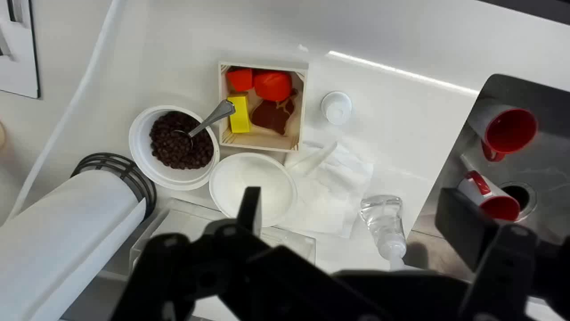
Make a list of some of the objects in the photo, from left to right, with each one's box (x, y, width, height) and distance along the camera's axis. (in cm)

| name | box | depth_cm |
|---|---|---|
| white paper towel roll | [0, 171, 145, 150] | 43.6 |
| white bowl | [129, 105, 91, 85] | 56.8 |
| clear plastic container | [129, 198, 187, 73] | 65.6 |
| metal spoon | [172, 99, 64, 51] | 50.0 |
| white bowl | [209, 153, 88, 74] | 56.9 |
| wooden box | [218, 60, 90, 92] | 55.4 |
| yellow block | [228, 94, 23, 39] | 53.1 |
| white napkin | [280, 141, 93, 97] | 59.7 |
| white plastic cap | [321, 91, 31, 34] | 51.4 |
| clear plastic bottle | [360, 195, 46, 75] | 58.7 |
| white plastic cap | [378, 233, 29, 36] | 49.9 |
| red and white mug | [457, 171, 63, 50] | 71.3 |
| red and white mug | [468, 99, 70, 63] | 67.0 |

